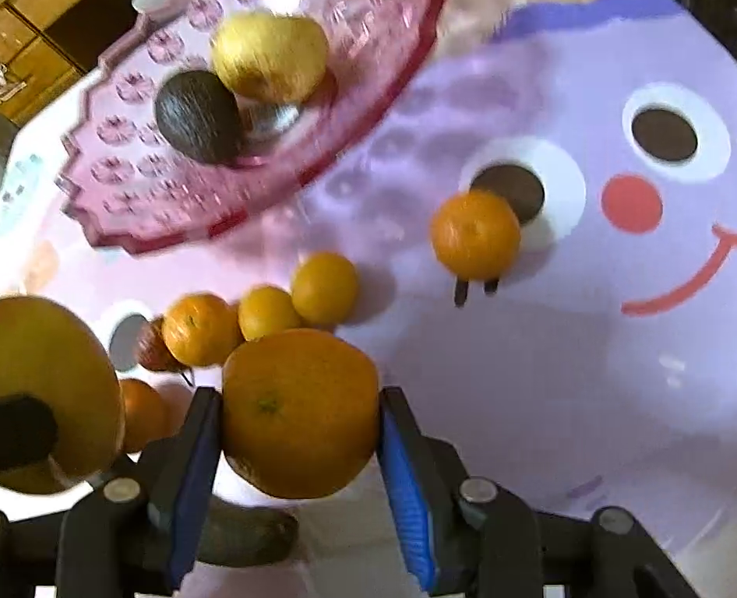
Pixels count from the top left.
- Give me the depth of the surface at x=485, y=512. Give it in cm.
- 7.6 cm
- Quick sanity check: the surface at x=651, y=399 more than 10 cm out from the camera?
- yes
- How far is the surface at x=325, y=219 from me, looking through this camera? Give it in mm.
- 266 mm
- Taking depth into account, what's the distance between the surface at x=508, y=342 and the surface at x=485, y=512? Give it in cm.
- 14.3 cm
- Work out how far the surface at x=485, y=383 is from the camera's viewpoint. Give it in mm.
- 209 mm
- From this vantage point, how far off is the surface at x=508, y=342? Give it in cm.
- 21.1 cm
